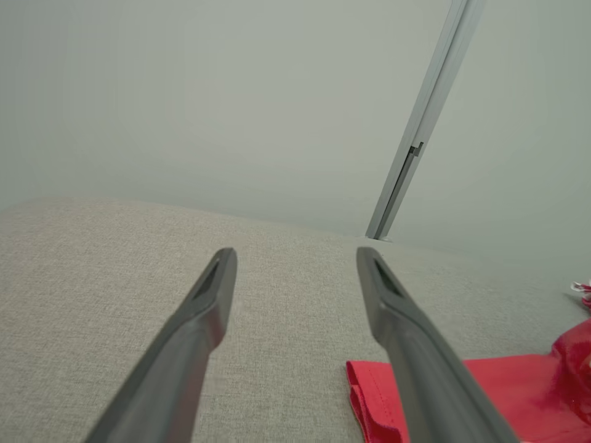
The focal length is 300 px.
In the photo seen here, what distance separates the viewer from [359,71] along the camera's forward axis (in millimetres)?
625

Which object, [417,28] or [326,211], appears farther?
[326,211]

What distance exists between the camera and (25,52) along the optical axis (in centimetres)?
56.1

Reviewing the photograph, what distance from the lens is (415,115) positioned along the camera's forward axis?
671 millimetres

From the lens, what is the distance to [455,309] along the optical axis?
328 mm

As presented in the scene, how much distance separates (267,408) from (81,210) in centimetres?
34.6

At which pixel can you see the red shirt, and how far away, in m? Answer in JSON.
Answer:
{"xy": [526, 388], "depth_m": 0.240}

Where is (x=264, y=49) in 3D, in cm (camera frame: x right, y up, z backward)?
(-5.9, 33.4, -59.6)

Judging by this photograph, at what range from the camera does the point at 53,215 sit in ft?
1.17

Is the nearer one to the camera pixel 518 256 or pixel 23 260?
pixel 23 260

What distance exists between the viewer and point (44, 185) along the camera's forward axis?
2.189ft

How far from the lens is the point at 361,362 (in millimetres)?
221

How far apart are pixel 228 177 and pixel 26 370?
55.0 cm

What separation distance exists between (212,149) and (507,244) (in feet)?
2.75

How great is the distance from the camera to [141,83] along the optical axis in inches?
23.71

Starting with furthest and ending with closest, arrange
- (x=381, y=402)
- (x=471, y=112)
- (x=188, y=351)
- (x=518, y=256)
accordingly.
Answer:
(x=518, y=256) > (x=471, y=112) > (x=381, y=402) > (x=188, y=351)

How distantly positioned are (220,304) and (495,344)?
323 mm

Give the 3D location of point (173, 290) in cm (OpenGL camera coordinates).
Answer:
(-10.9, -6.2, -26.9)
